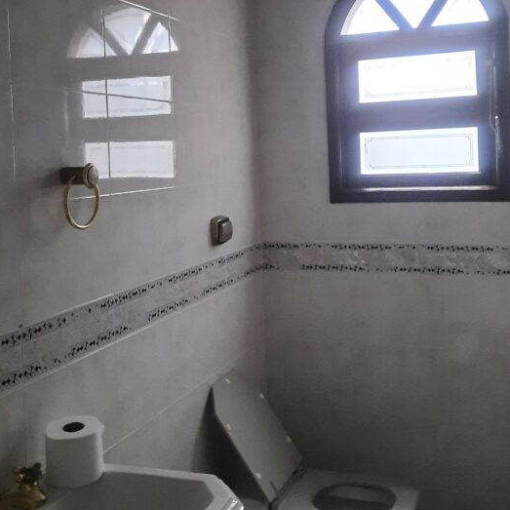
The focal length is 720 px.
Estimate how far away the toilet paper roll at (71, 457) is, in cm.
150.8
